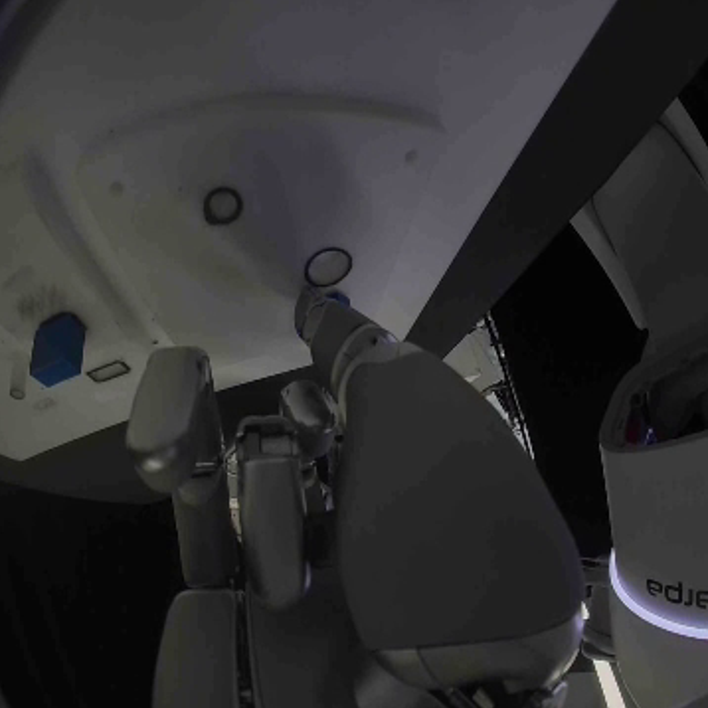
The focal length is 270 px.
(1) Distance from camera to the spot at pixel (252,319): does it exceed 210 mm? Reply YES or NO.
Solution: NO.
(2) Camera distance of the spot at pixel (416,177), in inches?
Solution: The camera is separated from the spot at pixel (416,177) by 3.5 in.
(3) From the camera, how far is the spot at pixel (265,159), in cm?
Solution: In this image, the depth of the spot at pixel (265,159) is roughly 6.8 cm.
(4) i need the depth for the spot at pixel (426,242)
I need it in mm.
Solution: From the lens, the spot at pixel (426,242) is about 128 mm away.
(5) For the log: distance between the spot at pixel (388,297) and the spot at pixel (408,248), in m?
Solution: The straight-line distance between the spot at pixel (388,297) and the spot at pixel (408,248) is 0.036 m.
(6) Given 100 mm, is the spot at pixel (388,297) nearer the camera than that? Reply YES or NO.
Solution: NO.
